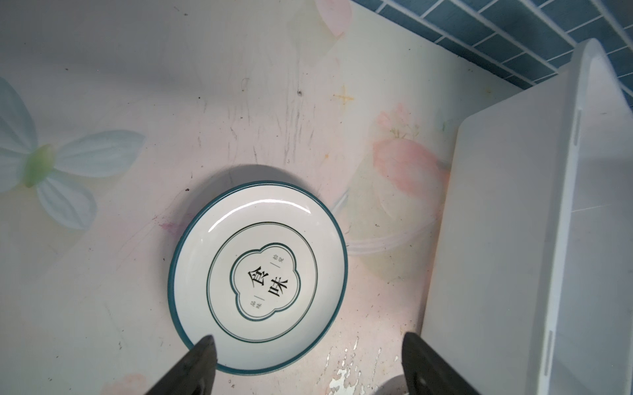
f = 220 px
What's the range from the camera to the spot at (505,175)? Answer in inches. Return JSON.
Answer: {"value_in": 10.8}
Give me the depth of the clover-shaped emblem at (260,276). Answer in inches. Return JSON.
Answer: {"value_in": 9.3}
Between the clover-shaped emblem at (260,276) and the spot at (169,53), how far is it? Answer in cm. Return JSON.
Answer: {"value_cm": 21.5}
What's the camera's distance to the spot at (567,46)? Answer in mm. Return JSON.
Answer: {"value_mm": 368}
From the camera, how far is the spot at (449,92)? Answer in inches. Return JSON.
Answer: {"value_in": 14.4}
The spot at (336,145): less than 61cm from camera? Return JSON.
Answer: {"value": true}
